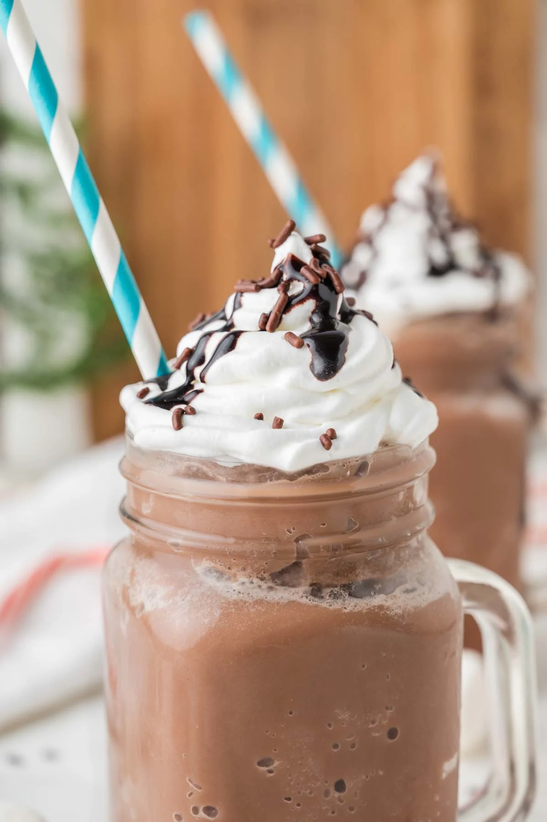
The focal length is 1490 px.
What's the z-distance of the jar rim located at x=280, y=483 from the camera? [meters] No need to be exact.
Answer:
~0.33 meters
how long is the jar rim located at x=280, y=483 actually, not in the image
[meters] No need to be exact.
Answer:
~0.07 meters
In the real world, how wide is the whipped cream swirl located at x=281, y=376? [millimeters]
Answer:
~63 millimeters
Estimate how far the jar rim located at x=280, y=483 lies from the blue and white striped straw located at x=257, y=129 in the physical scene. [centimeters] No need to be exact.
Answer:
~21 centimeters
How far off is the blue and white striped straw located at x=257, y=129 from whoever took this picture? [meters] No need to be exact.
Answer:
~0.51 meters
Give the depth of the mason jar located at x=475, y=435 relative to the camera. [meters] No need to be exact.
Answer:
~0.47 meters
